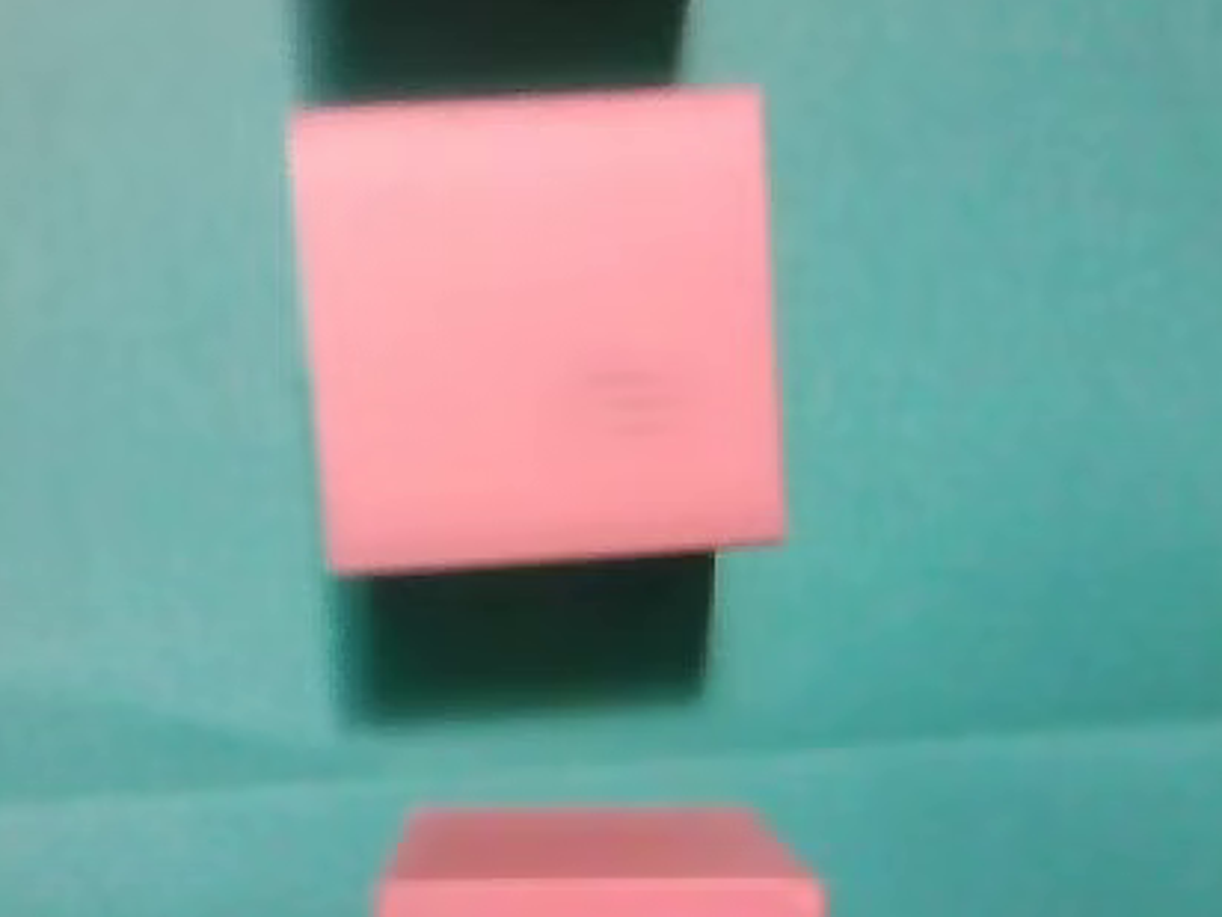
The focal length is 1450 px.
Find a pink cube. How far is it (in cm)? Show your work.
Pixel: (538, 271)
Opposite edges: (308, 344), (773, 314)
Size in the image = √((773 - 308)² + (344 - 314)²) = 466 px
Physical size ≈ 2.9 cm
Distance = focal length × physical size / size in the image = 1450 × 2.9 / 466 = 9.0 cm
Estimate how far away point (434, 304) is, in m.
0.09
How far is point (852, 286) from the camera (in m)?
0.12
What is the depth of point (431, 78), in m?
0.12
